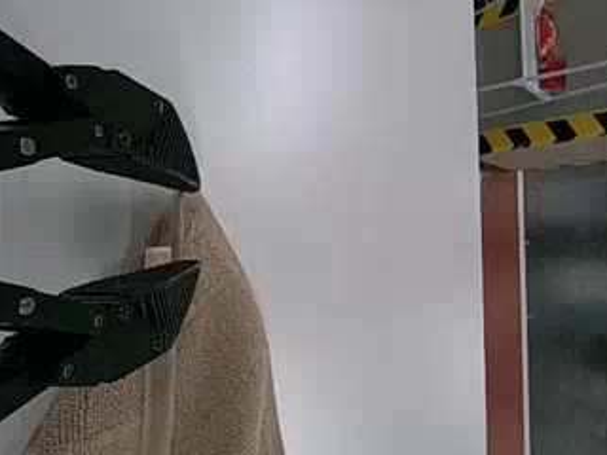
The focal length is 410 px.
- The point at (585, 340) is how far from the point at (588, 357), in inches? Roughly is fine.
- Approx. 8 inches
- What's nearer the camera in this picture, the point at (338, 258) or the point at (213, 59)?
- The point at (213, 59)
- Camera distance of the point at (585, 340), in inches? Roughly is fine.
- Approx. 148 inches
